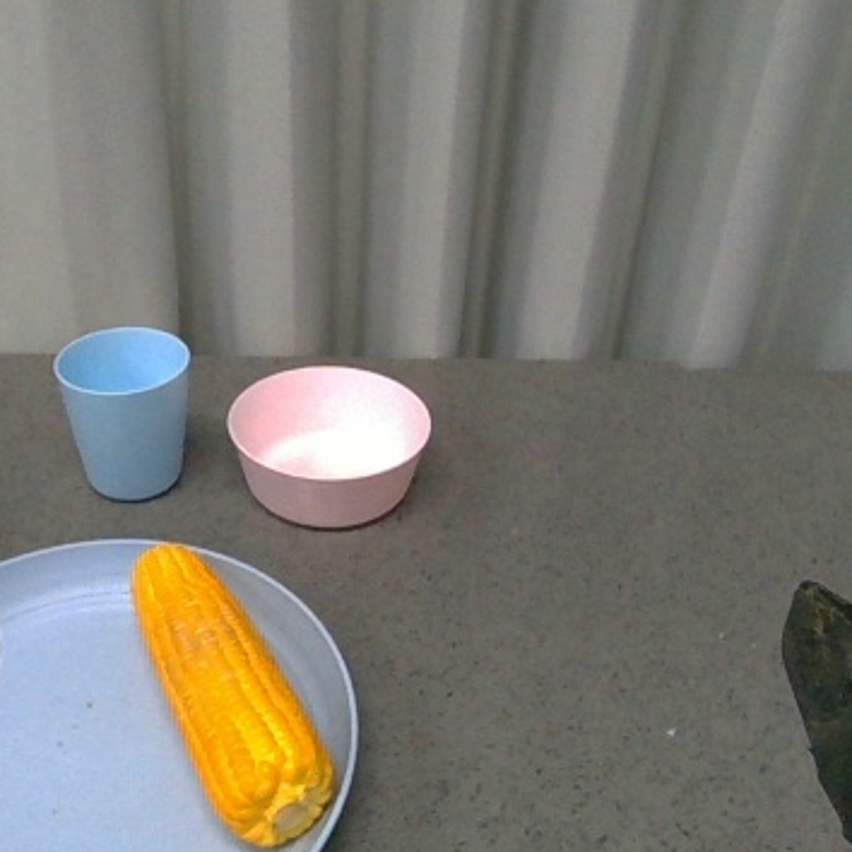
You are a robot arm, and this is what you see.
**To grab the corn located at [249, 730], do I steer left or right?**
Left.

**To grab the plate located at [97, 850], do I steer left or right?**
Left.

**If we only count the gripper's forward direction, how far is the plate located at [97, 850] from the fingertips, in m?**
0.157 m.

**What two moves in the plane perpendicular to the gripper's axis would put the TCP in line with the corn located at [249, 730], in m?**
Left 0.026 m, then down 0.225 m.

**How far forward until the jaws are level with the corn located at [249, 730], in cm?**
17.6 cm.

